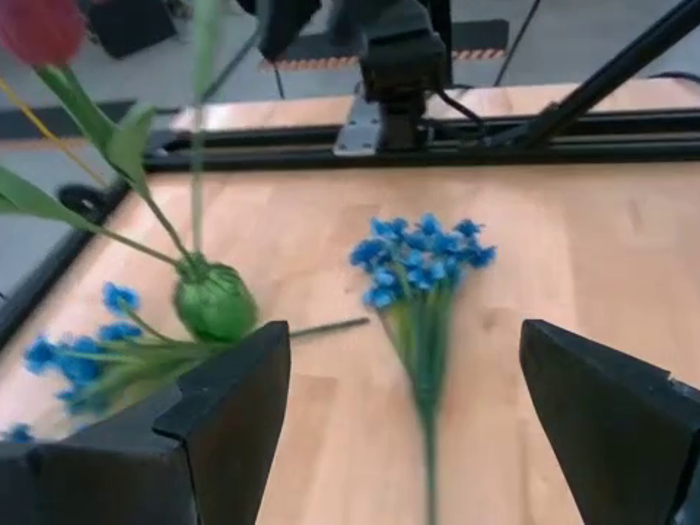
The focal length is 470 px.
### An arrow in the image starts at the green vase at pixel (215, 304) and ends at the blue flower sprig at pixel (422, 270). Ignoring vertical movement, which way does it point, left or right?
Right

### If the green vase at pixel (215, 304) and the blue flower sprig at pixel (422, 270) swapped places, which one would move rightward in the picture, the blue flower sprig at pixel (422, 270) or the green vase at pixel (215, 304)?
The green vase

